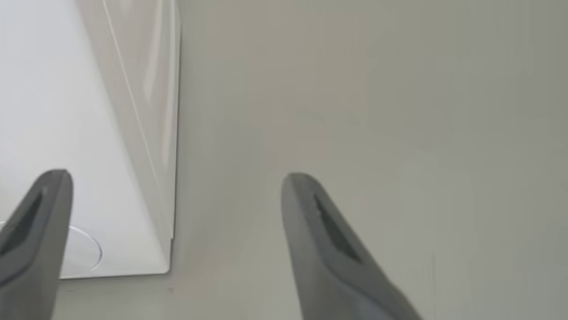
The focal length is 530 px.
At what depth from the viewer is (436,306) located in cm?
49.7

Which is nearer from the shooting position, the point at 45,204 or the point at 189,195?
the point at 45,204

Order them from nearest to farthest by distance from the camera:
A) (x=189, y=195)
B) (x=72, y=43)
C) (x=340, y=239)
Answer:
(x=340, y=239) → (x=72, y=43) → (x=189, y=195)

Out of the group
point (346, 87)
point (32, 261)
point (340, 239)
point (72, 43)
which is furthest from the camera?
point (346, 87)

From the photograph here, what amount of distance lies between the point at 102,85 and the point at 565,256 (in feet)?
1.364

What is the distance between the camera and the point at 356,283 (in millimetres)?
87

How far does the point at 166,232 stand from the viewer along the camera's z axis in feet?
1.612

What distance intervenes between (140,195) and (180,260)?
13.8 cm

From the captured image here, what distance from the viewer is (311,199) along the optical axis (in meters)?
0.104

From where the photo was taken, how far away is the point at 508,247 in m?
0.532

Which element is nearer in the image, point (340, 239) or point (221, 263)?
point (340, 239)

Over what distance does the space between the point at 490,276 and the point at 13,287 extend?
0.492 meters

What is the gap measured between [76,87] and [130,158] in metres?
0.077

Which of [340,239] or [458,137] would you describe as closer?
[340,239]

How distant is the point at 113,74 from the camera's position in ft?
1.108

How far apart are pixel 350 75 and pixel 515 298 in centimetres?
30.2

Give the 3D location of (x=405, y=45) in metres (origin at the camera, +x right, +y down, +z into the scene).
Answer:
(0.150, -0.144, 0.719)

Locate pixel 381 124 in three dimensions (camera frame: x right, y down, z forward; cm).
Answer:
(10.5, -4.0, 63.4)

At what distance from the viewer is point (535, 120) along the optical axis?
62.5cm

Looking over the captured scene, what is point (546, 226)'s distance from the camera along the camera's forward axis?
54.4cm

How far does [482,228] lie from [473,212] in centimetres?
1.8

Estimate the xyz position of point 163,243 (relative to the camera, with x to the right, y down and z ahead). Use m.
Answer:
(-0.105, 0.075, 0.477)

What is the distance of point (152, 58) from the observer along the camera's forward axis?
48.3cm
